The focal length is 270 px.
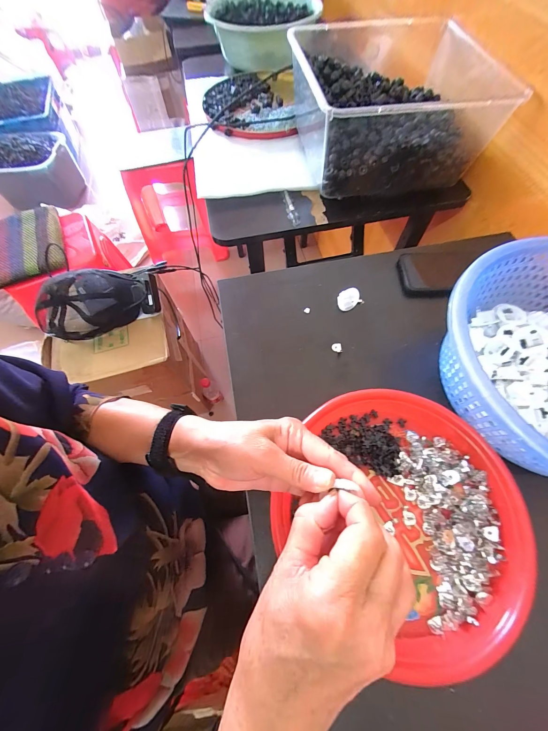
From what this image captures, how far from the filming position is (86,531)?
0.732 ft

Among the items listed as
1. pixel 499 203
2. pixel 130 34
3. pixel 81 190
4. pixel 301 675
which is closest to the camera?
pixel 301 675

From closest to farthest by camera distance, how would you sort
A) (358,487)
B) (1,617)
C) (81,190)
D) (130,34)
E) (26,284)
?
(358,487), (1,617), (26,284), (130,34), (81,190)

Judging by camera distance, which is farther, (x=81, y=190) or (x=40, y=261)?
(x=81, y=190)

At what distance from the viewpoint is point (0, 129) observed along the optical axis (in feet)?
4.468

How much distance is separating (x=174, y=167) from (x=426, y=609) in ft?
4.209

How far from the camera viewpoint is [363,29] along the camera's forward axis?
0.490 metres

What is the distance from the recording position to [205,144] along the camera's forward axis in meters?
0.673

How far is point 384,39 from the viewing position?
0.519 metres

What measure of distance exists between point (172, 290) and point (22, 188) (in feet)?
3.144

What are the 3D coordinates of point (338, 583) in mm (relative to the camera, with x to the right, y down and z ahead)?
(31, 106, 133)

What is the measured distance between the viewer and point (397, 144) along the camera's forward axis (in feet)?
1.397

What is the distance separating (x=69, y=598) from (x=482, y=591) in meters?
0.396

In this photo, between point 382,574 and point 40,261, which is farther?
point 40,261

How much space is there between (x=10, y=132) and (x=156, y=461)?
2059 millimetres

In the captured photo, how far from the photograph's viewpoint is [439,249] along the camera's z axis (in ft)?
1.437

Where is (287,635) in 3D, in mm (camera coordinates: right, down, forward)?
(7, 133, 134)

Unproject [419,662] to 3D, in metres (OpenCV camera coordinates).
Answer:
(0.119, 0.244, 0.225)

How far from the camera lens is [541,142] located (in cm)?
42.3

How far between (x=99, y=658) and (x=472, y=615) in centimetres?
34.5

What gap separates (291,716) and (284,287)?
0.410 metres

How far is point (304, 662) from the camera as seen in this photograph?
0.421ft

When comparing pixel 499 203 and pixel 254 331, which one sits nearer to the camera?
pixel 254 331
